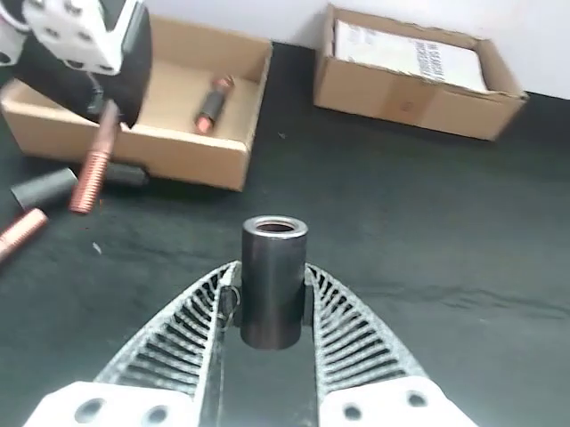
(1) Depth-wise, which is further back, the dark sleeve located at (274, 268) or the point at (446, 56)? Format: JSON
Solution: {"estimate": "point at (446, 56)"}
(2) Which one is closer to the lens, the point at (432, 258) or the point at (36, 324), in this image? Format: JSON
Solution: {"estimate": "point at (36, 324)"}
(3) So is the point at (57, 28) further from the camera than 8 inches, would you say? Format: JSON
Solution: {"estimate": false}
